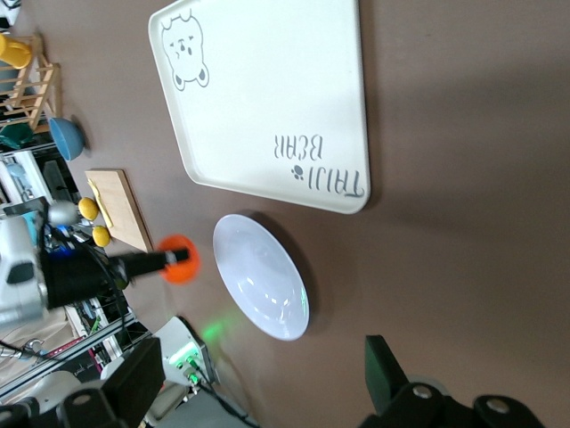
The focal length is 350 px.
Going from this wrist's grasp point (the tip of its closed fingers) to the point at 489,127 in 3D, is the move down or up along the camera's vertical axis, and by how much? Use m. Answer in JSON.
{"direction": "up", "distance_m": 0.127}

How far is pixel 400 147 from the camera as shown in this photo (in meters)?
0.322

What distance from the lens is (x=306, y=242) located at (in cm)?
47.5

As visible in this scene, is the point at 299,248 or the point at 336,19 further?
the point at 299,248

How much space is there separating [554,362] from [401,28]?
0.312 m

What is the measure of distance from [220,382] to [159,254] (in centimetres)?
61.1

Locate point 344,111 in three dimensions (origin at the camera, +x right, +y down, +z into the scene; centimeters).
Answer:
(5.8, -10.4, 34.7)

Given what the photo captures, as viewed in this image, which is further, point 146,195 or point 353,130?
point 146,195

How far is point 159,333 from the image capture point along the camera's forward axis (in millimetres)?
983

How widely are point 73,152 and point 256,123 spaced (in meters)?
0.836

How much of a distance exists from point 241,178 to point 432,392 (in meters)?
0.446

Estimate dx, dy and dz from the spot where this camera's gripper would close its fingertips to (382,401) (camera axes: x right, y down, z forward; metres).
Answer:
(0.045, 0.006, -0.042)

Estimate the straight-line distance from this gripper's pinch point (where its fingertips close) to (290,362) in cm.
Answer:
52.4

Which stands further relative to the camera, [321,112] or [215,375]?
[215,375]

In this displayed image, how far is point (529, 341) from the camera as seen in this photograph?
0.997 ft

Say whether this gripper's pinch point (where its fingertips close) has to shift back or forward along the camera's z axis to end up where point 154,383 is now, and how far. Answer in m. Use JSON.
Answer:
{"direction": "back", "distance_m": 0.024}

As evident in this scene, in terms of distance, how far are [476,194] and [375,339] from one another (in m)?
0.205

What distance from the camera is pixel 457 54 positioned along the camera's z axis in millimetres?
260

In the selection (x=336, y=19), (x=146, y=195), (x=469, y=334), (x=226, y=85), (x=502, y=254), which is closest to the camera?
(x=502, y=254)

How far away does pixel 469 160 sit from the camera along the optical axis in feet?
0.928

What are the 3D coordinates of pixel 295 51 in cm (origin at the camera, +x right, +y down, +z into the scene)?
(0.9, -17.3, 36.2)

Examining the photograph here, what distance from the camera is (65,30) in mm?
807

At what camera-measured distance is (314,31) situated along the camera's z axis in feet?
1.103

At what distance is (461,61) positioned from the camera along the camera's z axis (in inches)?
10.22

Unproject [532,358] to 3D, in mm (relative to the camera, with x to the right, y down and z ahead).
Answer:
(221, 128, 308)

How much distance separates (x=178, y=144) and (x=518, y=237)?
0.508 m

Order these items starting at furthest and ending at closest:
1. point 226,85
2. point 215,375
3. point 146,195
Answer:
point 215,375 → point 146,195 → point 226,85
